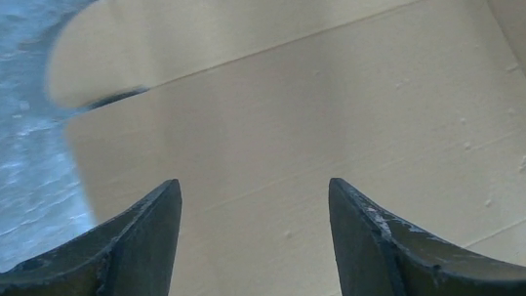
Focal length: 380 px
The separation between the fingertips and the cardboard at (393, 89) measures 17 cm.
